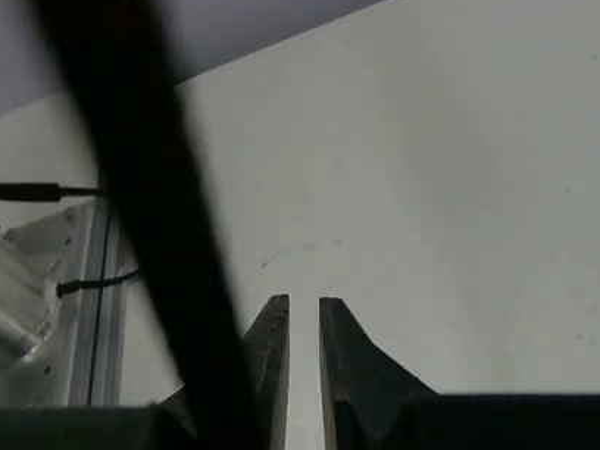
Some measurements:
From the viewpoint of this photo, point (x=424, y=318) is 35 cm away.
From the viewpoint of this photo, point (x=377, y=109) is 47 cm away.
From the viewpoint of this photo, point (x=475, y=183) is 39 cm away.
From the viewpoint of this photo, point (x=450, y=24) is 50 cm away.
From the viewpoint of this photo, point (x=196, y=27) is 60 cm away.
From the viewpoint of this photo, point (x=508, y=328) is 32 cm away.
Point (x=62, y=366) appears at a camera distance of 41 cm.
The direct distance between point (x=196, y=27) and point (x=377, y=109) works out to 25 cm.
